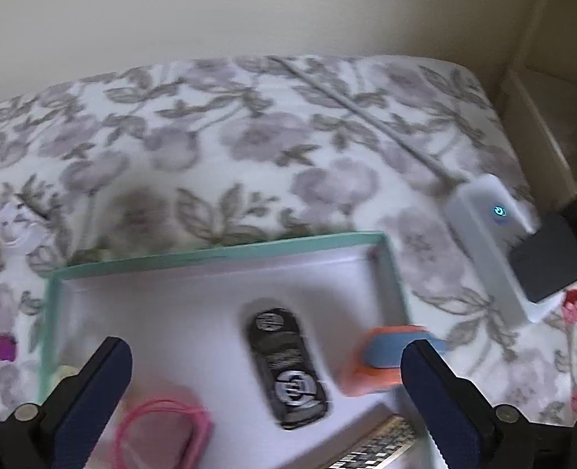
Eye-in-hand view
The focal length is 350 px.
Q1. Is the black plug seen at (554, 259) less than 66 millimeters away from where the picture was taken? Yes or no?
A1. No

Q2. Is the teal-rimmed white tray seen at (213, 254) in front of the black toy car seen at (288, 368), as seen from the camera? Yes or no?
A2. No

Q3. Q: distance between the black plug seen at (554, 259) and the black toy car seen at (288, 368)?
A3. ~167 millimeters

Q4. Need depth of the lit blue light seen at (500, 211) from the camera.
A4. ~218 millimeters

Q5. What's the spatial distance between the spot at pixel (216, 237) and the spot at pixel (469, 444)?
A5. ~210 millimeters

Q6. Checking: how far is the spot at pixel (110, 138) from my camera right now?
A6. ~292 millimeters

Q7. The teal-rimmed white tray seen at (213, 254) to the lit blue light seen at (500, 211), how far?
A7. ~204 millimeters

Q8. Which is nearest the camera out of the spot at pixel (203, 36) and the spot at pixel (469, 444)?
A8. The spot at pixel (469, 444)

